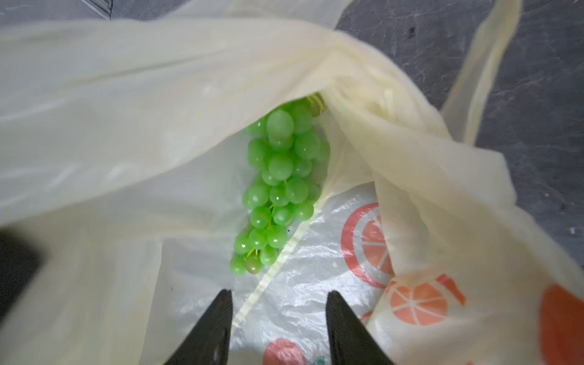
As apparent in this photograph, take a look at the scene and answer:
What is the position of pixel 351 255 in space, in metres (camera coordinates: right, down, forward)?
(0.063, 0.059, 0.180)

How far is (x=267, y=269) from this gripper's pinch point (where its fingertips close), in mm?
124

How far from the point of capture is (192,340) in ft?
0.21

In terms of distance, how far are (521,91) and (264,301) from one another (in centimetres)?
26.2

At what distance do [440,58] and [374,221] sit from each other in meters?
0.13

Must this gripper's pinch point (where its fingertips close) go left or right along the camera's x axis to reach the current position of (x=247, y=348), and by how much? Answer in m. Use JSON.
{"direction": "left", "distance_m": 0.032}

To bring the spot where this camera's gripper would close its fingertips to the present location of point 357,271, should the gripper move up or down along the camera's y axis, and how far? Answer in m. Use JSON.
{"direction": "down", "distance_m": 0.021}

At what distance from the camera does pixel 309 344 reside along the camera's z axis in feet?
0.62

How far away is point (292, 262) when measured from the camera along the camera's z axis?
7.95 inches

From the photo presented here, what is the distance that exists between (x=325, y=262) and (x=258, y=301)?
8.3 cm

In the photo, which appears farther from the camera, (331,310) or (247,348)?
(247,348)

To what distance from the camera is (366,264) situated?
0.17m

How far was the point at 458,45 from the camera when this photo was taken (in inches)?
6.29

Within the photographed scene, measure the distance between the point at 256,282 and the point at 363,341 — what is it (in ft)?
0.56

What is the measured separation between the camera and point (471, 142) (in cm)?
15.2

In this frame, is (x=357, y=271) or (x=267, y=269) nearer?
(x=357, y=271)

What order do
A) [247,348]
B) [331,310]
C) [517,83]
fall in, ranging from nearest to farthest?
1. [331,310]
2. [517,83]
3. [247,348]

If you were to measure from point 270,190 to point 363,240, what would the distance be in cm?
9.0

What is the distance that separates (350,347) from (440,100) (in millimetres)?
180

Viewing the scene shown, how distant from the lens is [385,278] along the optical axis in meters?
0.17

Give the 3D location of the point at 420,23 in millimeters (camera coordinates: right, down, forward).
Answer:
(119, -126, 172)

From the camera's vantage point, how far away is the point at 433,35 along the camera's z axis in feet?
0.55

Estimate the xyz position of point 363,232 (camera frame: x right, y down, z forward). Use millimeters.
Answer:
(72, 40, 177)

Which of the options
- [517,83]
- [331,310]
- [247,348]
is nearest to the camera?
[331,310]

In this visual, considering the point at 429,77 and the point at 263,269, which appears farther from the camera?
the point at 263,269

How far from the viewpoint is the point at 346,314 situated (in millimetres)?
75

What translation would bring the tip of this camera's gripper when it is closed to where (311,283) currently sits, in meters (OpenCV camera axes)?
(0.031, 0.038, 0.098)
